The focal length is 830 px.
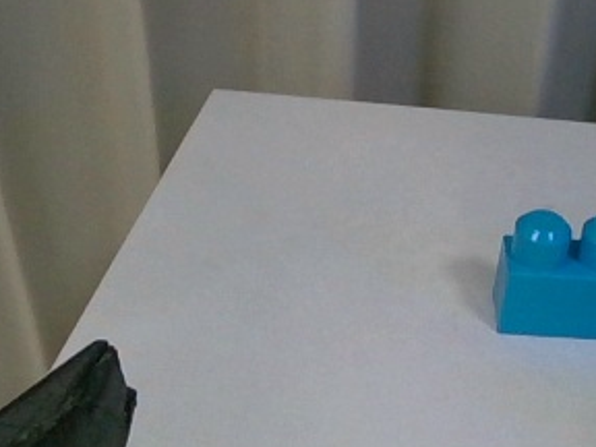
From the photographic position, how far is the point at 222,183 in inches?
20.66

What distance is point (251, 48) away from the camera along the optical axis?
72.3 cm

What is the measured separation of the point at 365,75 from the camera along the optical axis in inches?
27.42

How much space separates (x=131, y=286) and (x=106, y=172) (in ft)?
1.439

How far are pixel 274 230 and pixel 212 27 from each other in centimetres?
30.5

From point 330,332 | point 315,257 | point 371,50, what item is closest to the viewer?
point 330,332

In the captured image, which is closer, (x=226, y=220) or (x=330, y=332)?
(x=330, y=332)

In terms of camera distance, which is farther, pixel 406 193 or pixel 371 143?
pixel 371 143

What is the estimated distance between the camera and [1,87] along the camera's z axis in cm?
79.4

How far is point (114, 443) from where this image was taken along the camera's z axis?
9.8 centimetres

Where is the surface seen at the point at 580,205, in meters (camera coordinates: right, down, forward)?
(0.178, -0.011, 0.505)

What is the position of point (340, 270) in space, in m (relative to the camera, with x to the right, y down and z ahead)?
(0.023, 0.025, 0.444)

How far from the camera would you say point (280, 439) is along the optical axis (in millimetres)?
346

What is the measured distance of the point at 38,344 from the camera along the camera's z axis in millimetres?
964

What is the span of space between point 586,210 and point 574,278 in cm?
14.5

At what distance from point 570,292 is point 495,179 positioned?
0.174 meters

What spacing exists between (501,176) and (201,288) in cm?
22.3

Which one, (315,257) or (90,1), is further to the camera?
(90,1)

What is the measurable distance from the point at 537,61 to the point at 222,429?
0.419m

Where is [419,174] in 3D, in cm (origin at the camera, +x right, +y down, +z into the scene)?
(8.0, -3.2, 54.0)

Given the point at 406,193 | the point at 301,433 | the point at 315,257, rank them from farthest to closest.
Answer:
the point at 406,193 > the point at 315,257 > the point at 301,433

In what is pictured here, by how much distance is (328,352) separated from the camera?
1.283 ft

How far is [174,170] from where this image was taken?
538 mm
